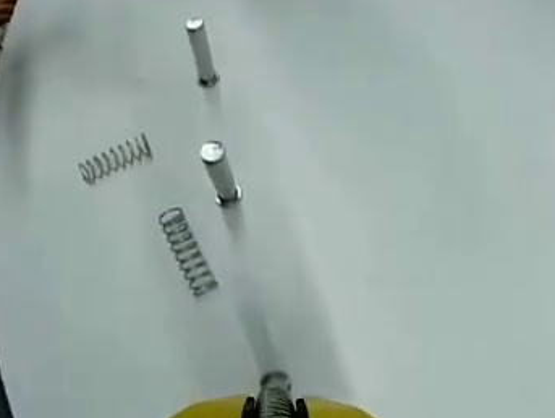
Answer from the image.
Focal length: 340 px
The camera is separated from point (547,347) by 18.0 centimetres.
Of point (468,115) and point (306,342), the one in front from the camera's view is point (306,342).
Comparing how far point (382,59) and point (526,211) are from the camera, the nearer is point (526,211).
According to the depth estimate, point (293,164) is 22.1 centimetres from the camera.
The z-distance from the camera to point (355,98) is 24.1 centimetres.
